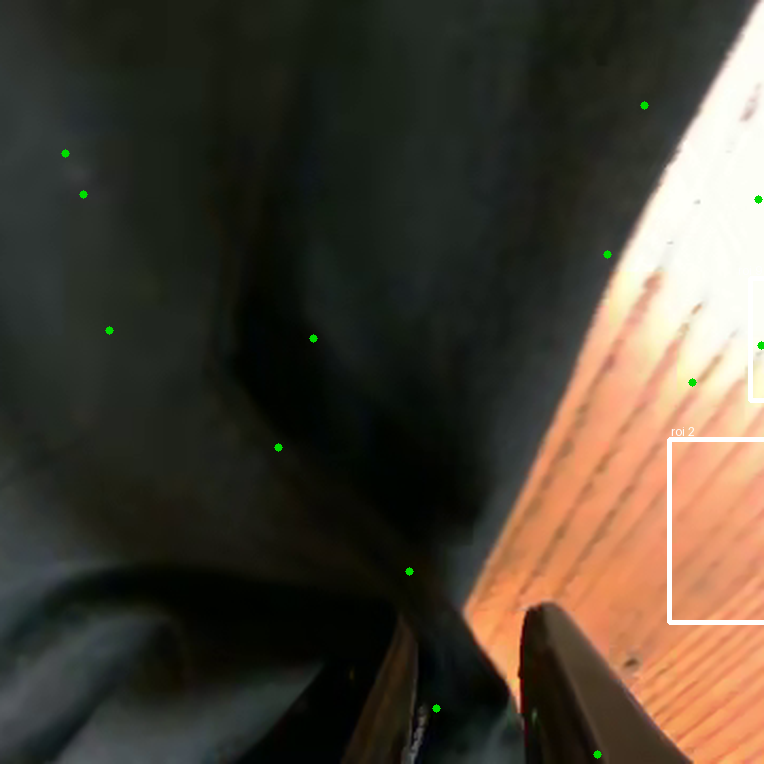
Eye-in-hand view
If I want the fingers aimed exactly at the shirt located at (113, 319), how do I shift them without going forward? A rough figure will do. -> 5 centimeters to the left, then 4 centimeters up
